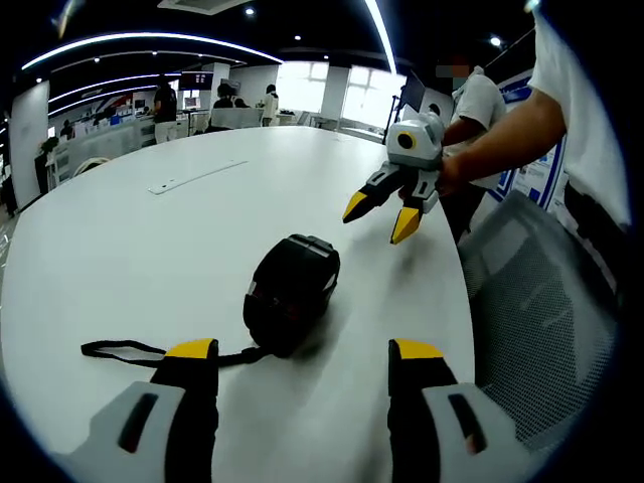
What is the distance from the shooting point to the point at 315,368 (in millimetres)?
152

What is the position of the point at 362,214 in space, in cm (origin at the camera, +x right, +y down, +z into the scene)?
(6.6, -4.3, 27.8)

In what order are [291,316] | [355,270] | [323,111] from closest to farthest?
[291,316]
[355,270]
[323,111]

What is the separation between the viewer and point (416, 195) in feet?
0.779

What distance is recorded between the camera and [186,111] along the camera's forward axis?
2.417m

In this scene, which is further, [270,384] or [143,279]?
[143,279]

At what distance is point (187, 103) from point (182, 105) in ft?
0.319

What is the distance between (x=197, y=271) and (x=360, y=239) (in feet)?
0.758

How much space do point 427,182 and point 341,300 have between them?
0.619 feet

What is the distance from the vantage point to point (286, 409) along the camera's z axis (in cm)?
12.0

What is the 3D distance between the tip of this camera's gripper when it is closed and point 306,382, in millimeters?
54

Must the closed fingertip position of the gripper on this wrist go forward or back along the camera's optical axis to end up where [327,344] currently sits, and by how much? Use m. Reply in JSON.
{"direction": "forward", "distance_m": 0.057}

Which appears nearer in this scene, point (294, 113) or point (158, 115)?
point (158, 115)

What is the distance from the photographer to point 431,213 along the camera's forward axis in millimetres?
489

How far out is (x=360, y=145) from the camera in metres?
1.257

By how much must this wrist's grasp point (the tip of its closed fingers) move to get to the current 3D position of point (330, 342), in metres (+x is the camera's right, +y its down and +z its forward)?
(0.012, 0.027, 0.059)

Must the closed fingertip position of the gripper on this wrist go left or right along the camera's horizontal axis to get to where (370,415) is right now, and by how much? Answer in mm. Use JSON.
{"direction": "right", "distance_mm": 41}

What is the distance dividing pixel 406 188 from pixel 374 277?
0.494 feet

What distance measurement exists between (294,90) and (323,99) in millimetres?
974

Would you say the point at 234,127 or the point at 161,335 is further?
the point at 234,127

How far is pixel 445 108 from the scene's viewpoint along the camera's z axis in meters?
3.696

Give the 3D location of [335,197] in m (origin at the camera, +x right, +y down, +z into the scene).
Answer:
(0.046, -0.102, 0.434)

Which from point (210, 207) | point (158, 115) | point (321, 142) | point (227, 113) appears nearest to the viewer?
point (210, 207)

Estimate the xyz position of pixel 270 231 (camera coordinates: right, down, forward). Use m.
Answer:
(-0.061, -0.021, 0.293)

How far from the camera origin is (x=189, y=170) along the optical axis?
1.463 ft

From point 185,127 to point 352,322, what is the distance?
3484 millimetres

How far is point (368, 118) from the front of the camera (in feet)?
15.812
